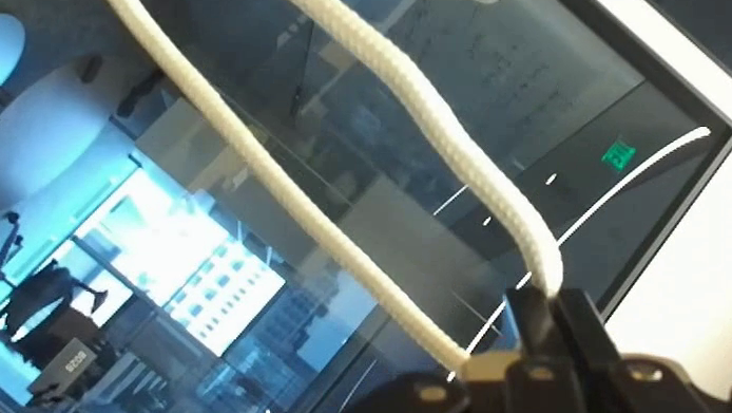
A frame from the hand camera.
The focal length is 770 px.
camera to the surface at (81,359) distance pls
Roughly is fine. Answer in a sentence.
By my estimate, the surface at (81,359) is 2.1 meters from the camera.
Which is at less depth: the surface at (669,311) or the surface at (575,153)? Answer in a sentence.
Looking at the surface at (669,311) and the surface at (575,153), the camera sits closer to the surface at (669,311).
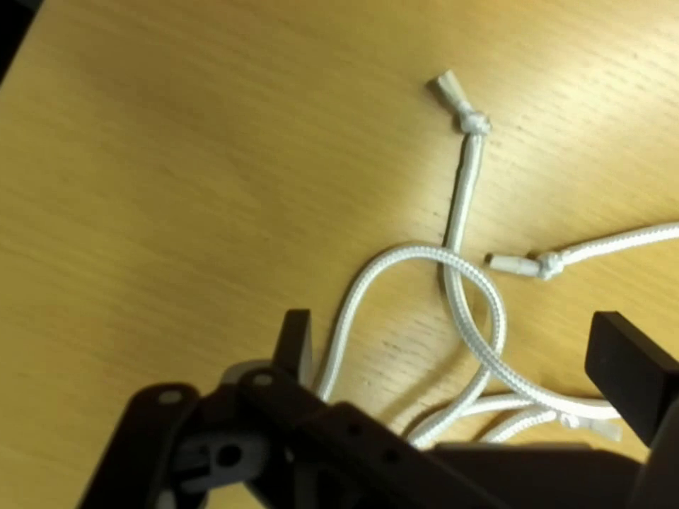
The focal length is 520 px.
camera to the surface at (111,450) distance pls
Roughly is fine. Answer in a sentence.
By my estimate, the surface at (111,450) is 0.1 meters from the camera.
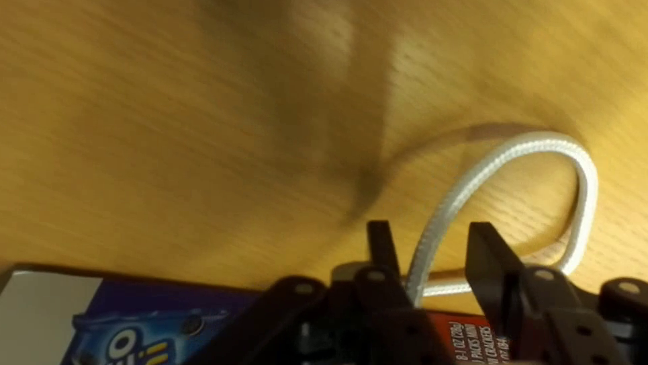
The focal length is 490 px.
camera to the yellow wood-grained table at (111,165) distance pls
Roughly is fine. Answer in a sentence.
By my estimate, the yellow wood-grained table at (111,165) is 0.2 meters from the camera.
